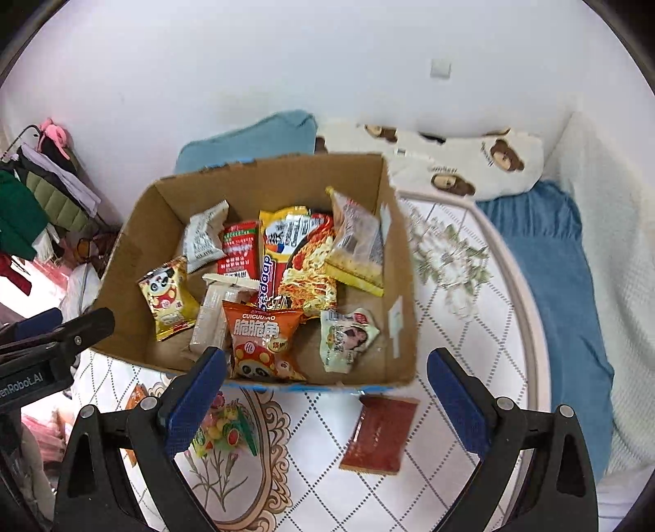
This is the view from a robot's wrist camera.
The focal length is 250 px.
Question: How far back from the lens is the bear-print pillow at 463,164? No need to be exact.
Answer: Looks like 0.80 m.

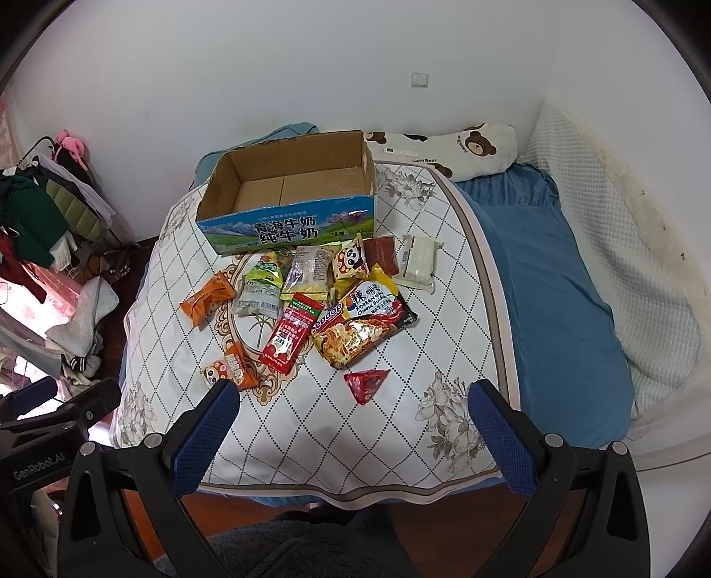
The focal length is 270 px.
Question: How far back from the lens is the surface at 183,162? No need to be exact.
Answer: Looks like 1.31 m.

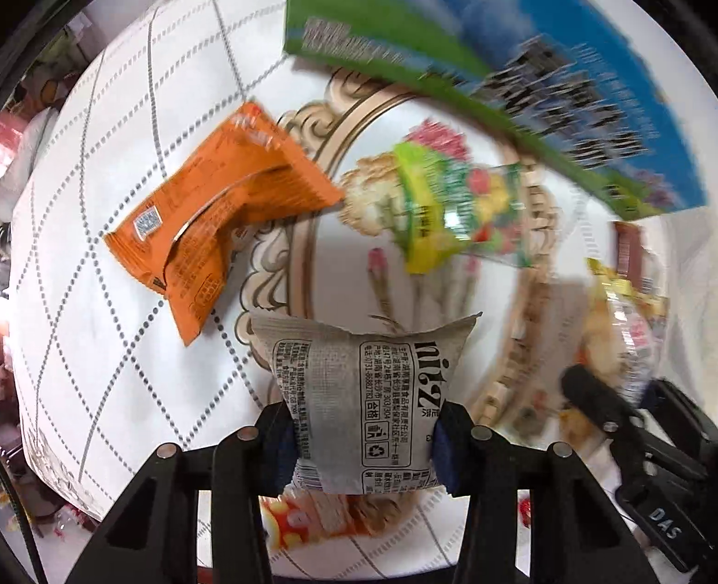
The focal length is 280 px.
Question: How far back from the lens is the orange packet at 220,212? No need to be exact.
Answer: Looks like 0.12 m.

